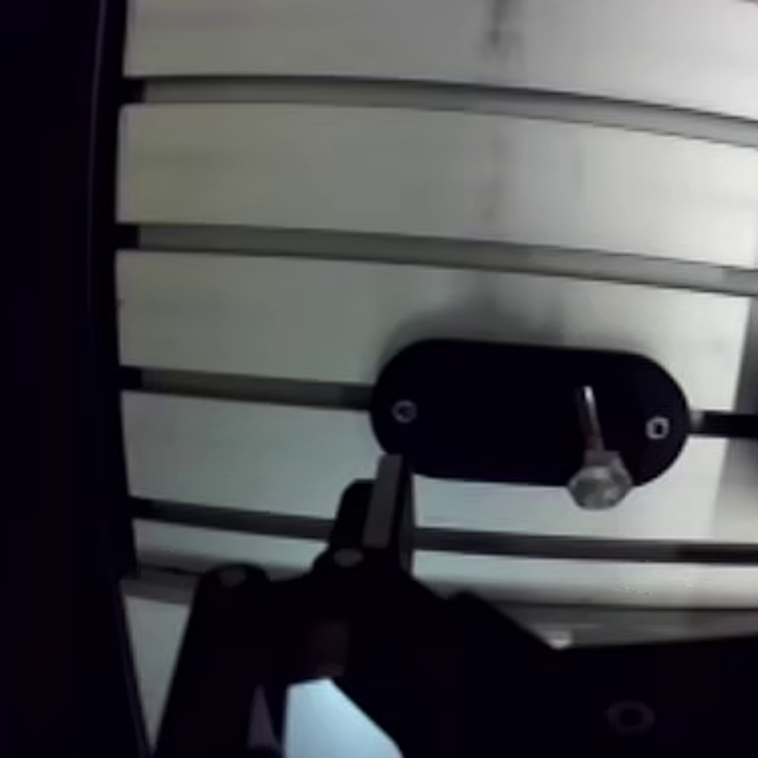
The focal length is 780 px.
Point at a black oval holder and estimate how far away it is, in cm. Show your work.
Location: (484, 414)
Edges: (373, 391), (685, 443)
Size in the image = √((685 − 373)² + (443 − 391)²) = 316 px
True size ≈ 10.3 cm
Depth = focal length × true size ÷ size in the image = 780 × 10.3 ÷ 316 = 25.4 cm
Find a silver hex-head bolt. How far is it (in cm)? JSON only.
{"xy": [595, 448], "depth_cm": 21.7}
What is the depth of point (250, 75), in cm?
22.7
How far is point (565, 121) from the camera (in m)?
0.23
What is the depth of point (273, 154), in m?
0.23
